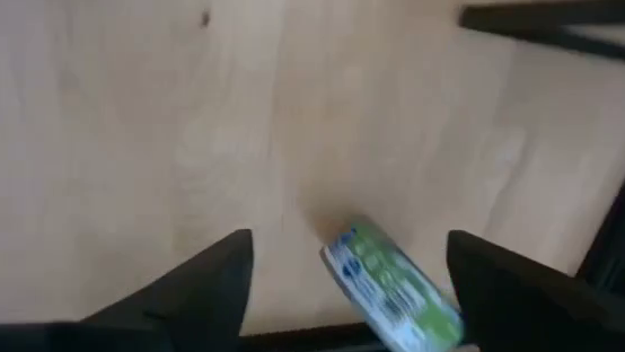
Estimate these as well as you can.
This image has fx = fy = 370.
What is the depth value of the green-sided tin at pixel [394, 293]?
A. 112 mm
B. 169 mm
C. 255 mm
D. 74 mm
B
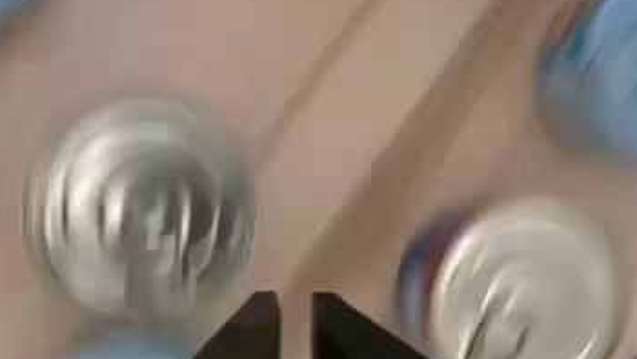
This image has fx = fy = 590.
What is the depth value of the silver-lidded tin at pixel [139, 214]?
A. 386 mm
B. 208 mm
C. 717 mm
B
